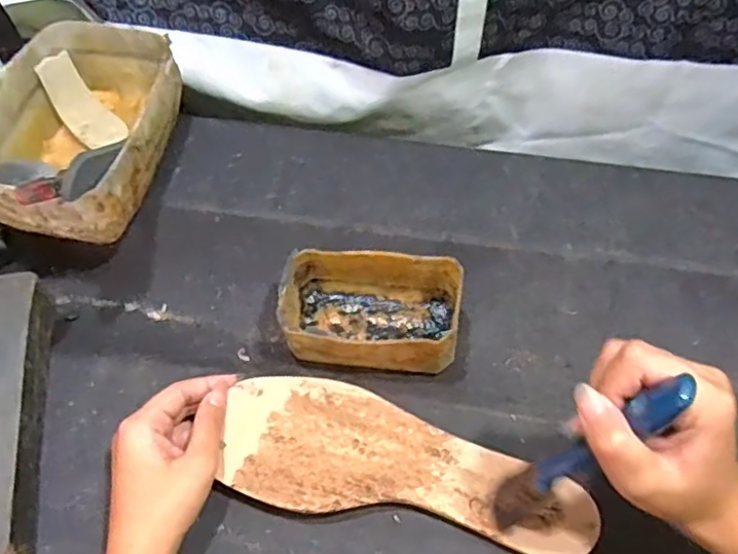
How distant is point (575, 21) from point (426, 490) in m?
0.508

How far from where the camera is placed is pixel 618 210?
508 millimetres

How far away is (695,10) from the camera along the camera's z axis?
0.627 m

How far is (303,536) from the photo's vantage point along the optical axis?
0.383 metres

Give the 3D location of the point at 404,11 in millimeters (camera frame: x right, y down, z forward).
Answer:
(33, -249, 614)

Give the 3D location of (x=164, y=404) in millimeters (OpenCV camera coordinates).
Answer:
(-123, 77, 383)

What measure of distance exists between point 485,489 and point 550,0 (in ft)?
1.600

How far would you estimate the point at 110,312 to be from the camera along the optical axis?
521mm

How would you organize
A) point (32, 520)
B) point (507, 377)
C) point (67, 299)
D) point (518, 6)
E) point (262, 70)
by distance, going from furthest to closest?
point (262, 70)
point (518, 6)
point (67, 299)
point (507, 377)
point (32, 520)

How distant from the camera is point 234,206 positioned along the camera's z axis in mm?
519

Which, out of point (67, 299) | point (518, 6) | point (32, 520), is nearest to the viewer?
point (32, 520)

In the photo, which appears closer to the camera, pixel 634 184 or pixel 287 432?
pixel 287 432

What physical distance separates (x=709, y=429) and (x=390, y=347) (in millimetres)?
219

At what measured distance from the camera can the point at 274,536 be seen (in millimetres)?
384

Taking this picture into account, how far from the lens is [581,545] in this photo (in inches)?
14.30

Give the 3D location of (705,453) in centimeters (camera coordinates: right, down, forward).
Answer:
(14.3, 7.5, 26.5)

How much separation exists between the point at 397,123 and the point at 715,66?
13.29 inches

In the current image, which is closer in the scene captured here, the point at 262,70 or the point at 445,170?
the point at 445,170

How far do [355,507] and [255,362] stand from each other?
14.7 cm

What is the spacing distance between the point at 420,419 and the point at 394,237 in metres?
0.159

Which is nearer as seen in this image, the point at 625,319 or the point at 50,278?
the point at 625,319

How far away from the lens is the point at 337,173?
549mm

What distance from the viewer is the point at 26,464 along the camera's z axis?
38.9 centimetres
